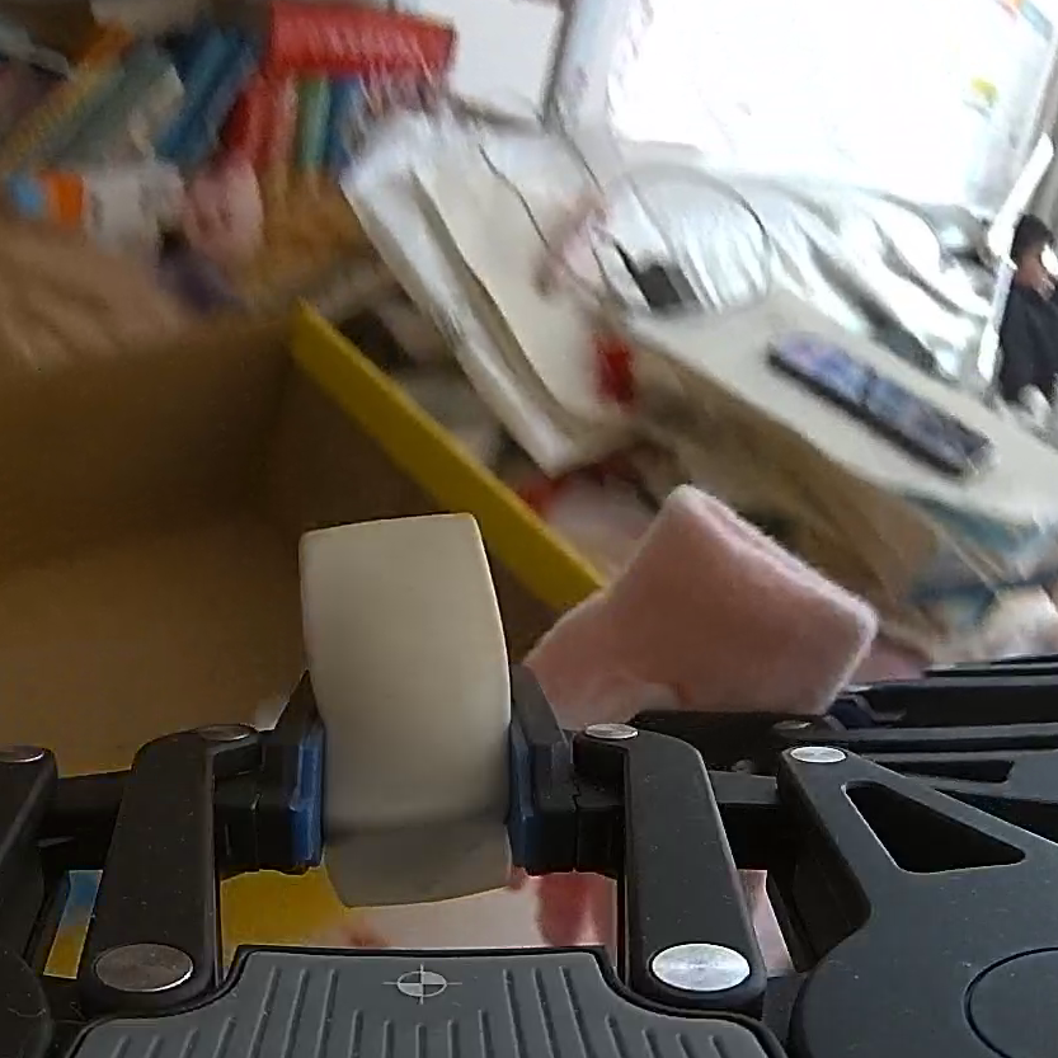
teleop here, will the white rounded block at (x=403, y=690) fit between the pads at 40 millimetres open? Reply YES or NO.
YES

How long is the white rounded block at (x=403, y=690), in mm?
It measures roughly 54 millimetres.

